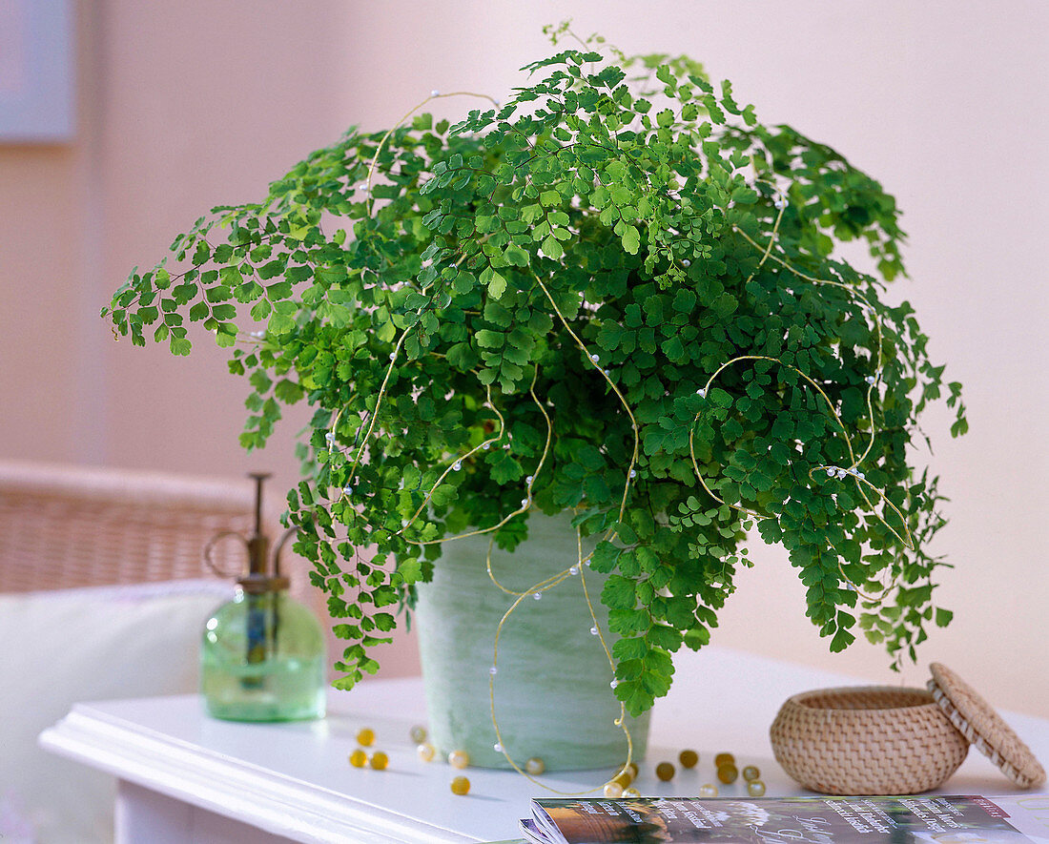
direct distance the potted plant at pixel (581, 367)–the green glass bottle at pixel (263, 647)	37 centimeters
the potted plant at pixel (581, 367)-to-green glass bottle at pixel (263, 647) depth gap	22 centimeters
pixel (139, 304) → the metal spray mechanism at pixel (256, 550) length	37 centimeters
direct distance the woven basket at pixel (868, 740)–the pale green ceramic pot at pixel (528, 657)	21 centimeters
